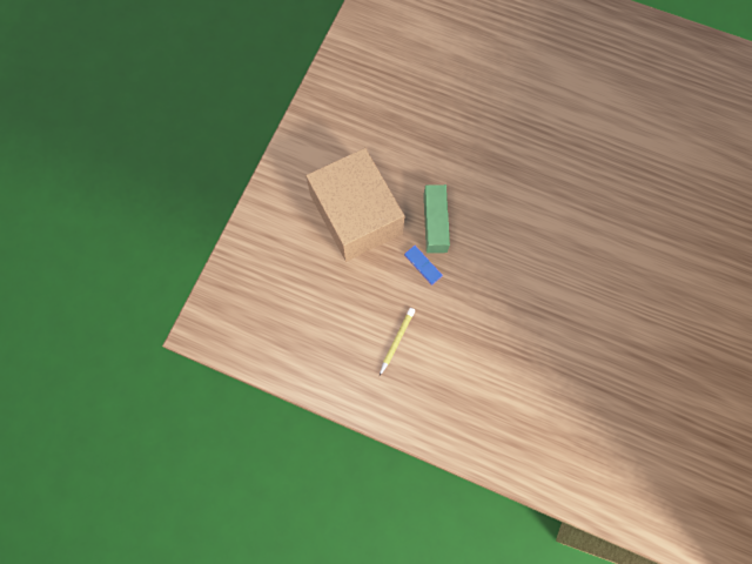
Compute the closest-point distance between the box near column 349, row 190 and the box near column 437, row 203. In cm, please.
3.4

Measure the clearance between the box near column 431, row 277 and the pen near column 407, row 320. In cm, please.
4.6

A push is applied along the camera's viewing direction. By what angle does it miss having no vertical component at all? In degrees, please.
73

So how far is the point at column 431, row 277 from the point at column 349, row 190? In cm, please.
17.4

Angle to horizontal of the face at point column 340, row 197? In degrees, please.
0

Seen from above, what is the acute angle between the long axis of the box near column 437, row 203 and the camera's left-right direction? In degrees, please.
89

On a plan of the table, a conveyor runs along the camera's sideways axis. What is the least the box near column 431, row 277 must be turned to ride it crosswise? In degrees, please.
41

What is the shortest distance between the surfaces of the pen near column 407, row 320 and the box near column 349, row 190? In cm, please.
10.7

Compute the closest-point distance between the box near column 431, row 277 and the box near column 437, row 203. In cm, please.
0.7

